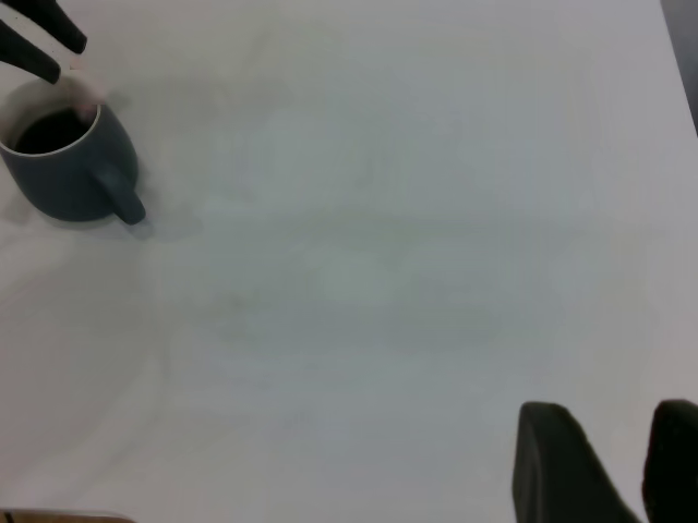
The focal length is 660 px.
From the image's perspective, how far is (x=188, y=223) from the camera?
55.6 cm

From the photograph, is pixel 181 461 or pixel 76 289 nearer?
pixel 181 461

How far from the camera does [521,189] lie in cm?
57.6

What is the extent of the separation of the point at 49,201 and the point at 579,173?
44.4 cm

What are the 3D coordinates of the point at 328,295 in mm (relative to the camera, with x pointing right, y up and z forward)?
(-11, -23, 523)

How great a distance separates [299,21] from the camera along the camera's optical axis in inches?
26.71

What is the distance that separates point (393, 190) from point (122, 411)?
281 mm

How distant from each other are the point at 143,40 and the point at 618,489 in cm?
57.6

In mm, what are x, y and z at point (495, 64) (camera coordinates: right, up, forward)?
(148, 197, 649)

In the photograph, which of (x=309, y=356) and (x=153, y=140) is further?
(x=153, y=140)

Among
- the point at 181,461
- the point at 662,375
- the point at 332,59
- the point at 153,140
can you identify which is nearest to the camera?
the point at 181,461

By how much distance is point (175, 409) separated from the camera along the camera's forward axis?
0.478 m

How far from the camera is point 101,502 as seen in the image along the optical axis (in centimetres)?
44.6

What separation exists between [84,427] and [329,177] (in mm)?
280

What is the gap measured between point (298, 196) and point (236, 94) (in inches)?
5.24

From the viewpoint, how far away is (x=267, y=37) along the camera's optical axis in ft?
2.186

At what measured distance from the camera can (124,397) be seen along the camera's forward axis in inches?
18.98

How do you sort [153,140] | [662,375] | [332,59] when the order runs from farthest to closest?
[332,59]
[153,140]
[662,375]

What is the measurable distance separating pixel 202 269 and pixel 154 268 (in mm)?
38

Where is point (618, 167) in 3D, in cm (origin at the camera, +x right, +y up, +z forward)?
(24.3, 8.8, 58.8)

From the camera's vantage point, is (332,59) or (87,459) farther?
(332,59)

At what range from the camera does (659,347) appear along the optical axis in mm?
504

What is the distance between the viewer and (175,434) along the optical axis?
469mm
